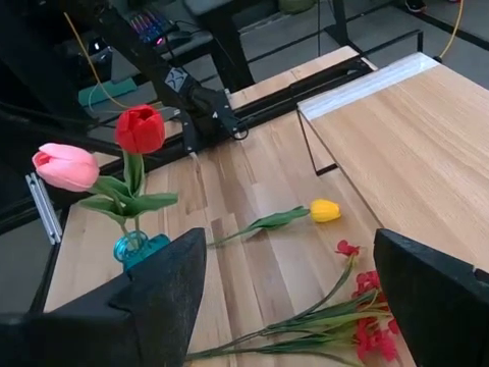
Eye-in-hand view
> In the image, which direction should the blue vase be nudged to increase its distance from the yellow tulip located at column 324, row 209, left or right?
Left
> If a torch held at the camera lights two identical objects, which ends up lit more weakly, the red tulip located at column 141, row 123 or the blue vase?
The blue vase
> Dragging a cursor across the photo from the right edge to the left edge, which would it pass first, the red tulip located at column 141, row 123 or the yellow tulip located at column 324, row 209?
The yellow tulip
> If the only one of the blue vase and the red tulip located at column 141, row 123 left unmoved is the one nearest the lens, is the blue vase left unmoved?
No
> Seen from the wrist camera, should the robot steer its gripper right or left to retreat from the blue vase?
Right
